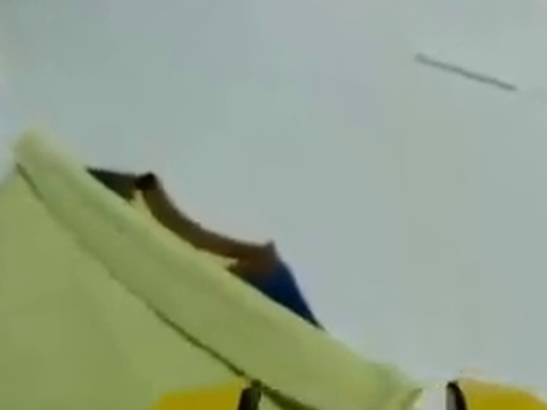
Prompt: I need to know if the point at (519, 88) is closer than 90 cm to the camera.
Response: yes

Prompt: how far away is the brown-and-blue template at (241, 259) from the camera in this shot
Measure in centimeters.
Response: 26.5

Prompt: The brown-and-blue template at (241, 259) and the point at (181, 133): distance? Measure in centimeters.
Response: 16.4

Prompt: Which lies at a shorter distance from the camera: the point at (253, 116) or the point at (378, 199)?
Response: point at (378, 199)

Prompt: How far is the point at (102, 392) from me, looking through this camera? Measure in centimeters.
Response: 19.8

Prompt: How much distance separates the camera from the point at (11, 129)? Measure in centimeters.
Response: 41.9

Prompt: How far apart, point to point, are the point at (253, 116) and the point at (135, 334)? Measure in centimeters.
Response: 23.3

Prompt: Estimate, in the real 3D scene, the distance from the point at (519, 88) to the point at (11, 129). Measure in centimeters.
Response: 56.7

